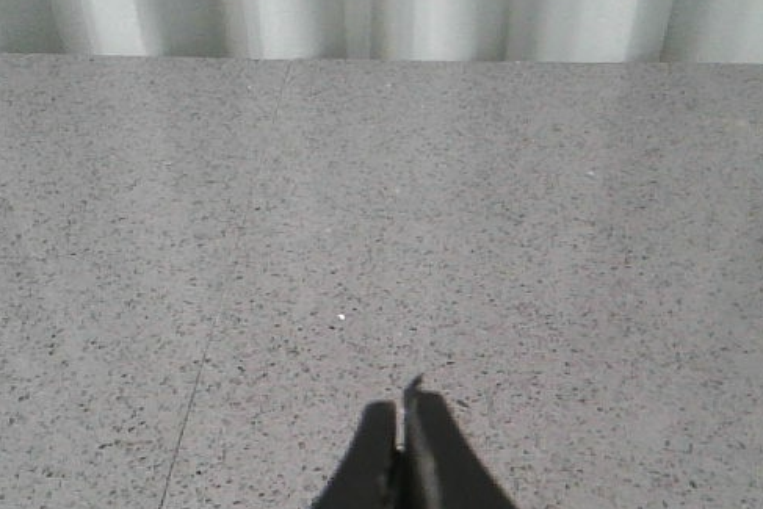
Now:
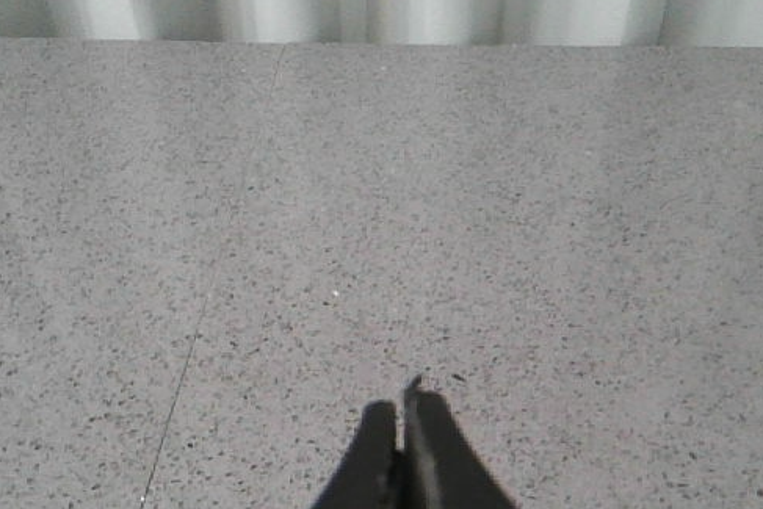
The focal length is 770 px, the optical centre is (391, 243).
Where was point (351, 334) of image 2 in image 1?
[357, 359]
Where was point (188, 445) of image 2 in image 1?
[197, 473]
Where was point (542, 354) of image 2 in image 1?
[545, 380]
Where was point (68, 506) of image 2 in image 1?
out of view
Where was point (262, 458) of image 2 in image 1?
[269, 485]
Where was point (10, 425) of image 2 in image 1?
[22, 451]
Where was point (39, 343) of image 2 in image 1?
[50, 368]
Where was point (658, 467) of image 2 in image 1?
[659, 496]
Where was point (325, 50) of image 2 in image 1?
[330, 67]
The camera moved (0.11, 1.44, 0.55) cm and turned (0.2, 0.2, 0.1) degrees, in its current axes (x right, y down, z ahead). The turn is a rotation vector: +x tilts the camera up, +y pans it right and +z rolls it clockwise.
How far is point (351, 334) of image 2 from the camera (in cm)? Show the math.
In image 1: (357, 359)
Lens distortion: small
Without the rotation = (357, 359) rotated by (-0.2, -0.2, -0.1) degrees = (354, 362)
Disparity in y = 362 − 334 = 28 px
Pixels from centre = 362 − 243 = 119 px
Depth = (focal length × move down − pixels from centre × move ahead) / disparity = (770 × 1.44 − 119 × 0.55) / 28 = (1108.8 − 65.45) / 28 = 1043.35 / 28 = 37.3 cm
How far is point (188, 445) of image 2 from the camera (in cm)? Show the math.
In image 1: (197, 473)
Lens distortion: small
Without the rotation = (197, 473) rotated by (-0.2, -0.2, -0.1) degrees = (194, 476)
Disparity in y = 476 − 445 = 31 px
Pixels from centre = 476 − 243 = 233 px
Depth = (focal length × move down − pixels from centre × move ahead) / disparity = (770 × 1.44 − 233 × 0.55) / 31 = (1108.8 − 128.15) / 31 = 980.65 / 31 = 31.6 cm
